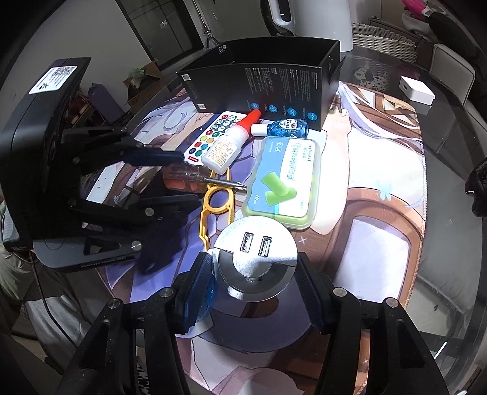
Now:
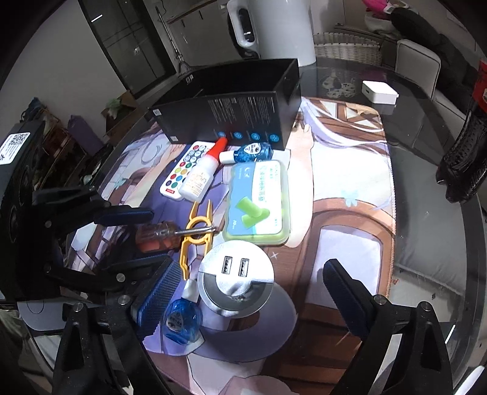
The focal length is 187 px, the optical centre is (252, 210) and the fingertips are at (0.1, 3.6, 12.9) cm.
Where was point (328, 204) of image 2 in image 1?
[362, 193]
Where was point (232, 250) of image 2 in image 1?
[254, 226]
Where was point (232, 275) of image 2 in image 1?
[251, 254]
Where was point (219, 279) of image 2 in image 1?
[236, 257]
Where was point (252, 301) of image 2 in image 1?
[271, 285]
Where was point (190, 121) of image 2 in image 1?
[221, 88]
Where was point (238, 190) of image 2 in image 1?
[266, 164]
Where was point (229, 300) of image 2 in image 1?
[245, 281]
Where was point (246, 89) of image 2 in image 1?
[287, 61]
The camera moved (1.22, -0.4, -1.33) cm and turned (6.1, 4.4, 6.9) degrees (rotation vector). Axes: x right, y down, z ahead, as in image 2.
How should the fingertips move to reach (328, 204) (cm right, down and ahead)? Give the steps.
Same point in image 1: (362, 193)
Lens distortion: too large to triangulate
Depth ≈ 15.7 cm
Right of the camera ≈ 6.8 cm
Down from the camera ≈ -0.6 cm
From the fingertips = (right, down, depth) - fingertips = (6.8, -0.6, 15.7) - (0.1, 3.6, 12.9) = (6.7, -4.2, 2.8) cm
Between the fingers? no
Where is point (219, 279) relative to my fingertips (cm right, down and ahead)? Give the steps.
Same point in image 1: (236, 257)
Lens distortion: too large to triangulate
Depth ≈ 12.7 cm
Right of the camera ≈ -2.4 cm
Down from the camera ≈ 5.0 cm
From the fingertips = (right, down, depth) - fingertips = (-2.4, 5.0, 12.7) - (0.1, 3.6, 12.9) = (-2.5, 1.4, -0.2) cm
Between the fingers? maybe
